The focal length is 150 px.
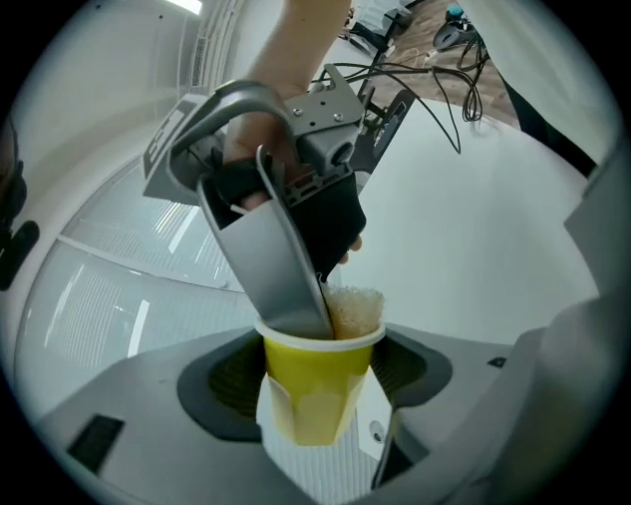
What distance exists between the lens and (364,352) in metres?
0.066

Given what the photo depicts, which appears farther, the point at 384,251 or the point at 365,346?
the point at 384,251

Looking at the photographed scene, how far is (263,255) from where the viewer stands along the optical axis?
6.8 cm

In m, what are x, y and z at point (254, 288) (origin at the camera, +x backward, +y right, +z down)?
(-0.072, -0.031, 0.019)

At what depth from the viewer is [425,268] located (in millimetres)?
255

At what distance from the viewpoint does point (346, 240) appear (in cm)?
12.1

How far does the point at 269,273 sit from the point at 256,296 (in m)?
0.016

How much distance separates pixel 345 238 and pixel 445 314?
23.7cm

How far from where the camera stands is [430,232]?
0.258 meters

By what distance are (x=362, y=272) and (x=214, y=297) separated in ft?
1.526

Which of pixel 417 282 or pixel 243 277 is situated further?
pixel 417 282

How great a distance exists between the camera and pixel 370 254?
0.429m

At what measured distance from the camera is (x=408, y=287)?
0.284 meters

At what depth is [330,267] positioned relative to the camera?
12.2 centimetres

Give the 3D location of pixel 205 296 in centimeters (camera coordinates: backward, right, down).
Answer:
(-39.8, -34.0, 14.0)

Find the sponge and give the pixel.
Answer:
(355,311)

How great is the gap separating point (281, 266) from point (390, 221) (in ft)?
1.254

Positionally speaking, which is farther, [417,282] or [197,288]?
[197,288]
